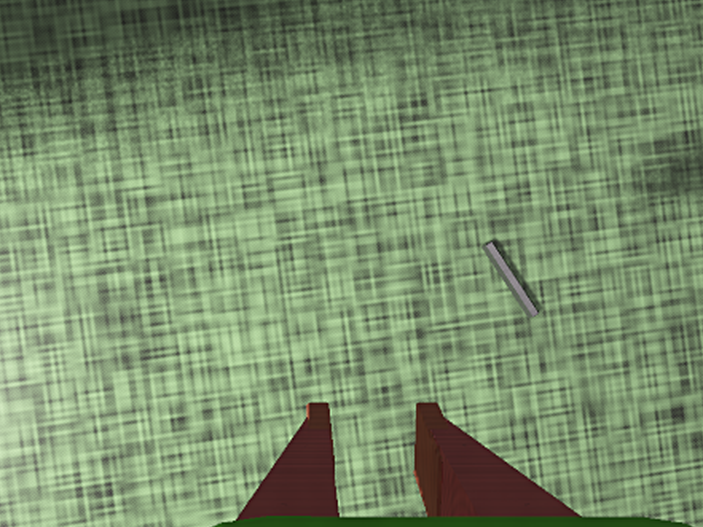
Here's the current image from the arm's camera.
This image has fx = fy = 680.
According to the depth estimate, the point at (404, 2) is 35.7 cm from the camera.
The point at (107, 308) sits 33.5 cm from the camera.
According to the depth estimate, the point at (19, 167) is 32.6 cm from the camera.
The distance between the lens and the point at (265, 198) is 34.8 cm.
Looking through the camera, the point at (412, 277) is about 36.2 cm away.
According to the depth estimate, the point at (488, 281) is 36.9 cm from the camera.
